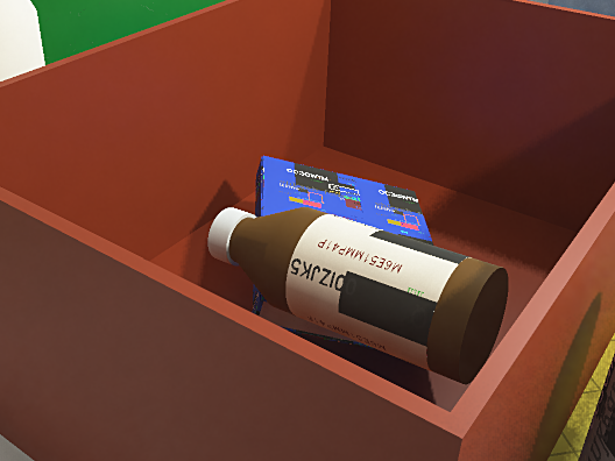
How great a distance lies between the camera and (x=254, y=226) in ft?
1.277

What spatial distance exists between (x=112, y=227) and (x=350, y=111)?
26.2 cm

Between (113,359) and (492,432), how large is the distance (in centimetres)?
14.6

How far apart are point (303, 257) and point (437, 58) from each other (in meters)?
0.298

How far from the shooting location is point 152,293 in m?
0.258

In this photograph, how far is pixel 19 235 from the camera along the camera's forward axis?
29.6 cm

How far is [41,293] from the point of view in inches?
12.08

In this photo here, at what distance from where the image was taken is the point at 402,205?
1.787 ft

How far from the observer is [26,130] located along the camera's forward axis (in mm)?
408

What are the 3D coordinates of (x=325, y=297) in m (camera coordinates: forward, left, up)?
(0.354, -0.008, -0.031)

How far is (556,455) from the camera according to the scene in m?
0.416

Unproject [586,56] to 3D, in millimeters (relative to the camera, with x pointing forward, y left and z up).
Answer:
(530, -195, 122)

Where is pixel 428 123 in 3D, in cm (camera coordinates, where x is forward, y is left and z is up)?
(62.7, -10.0, 8.9)

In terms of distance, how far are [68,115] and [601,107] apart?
0.367m

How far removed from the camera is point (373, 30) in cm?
61.6

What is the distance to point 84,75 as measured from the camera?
42.9 centimetres

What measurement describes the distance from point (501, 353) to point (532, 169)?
0.389 metres
